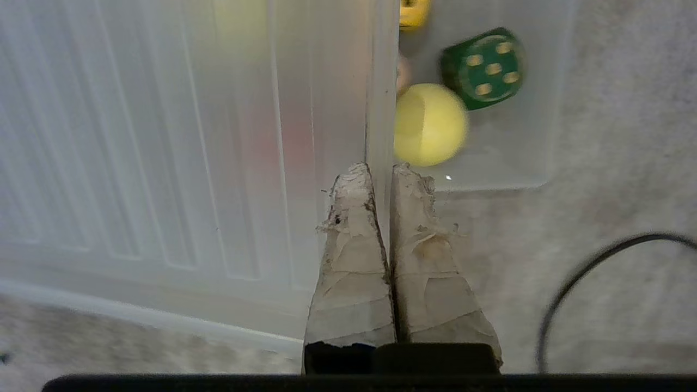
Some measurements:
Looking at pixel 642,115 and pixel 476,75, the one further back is pixel 642,115.
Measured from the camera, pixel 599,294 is 378 millimetres away.
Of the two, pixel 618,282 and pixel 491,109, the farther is pixel 618,282.
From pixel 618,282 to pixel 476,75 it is 283 millimetres.
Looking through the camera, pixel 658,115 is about 336 millimetres away.
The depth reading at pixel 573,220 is 355 millimetres.
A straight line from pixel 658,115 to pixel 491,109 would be 165 millimetres long.
